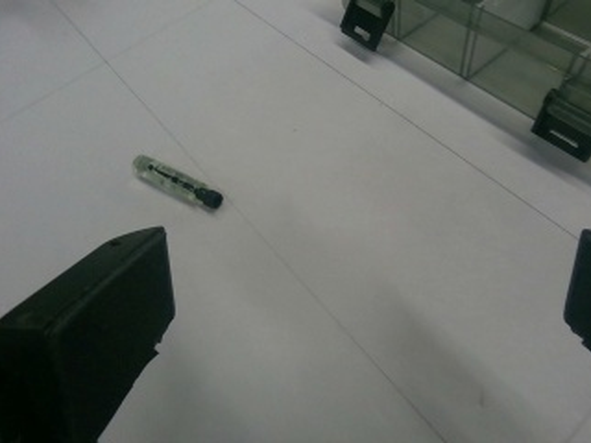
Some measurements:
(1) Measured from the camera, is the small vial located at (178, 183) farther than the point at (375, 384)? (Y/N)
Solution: Y.
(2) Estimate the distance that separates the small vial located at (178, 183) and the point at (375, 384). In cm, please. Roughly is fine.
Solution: 13cm.
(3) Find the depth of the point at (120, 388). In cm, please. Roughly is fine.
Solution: 7cm.
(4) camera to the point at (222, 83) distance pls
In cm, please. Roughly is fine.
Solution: 23cm.
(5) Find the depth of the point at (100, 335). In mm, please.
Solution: 67mm.
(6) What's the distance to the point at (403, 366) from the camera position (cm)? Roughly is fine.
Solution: 14cm.
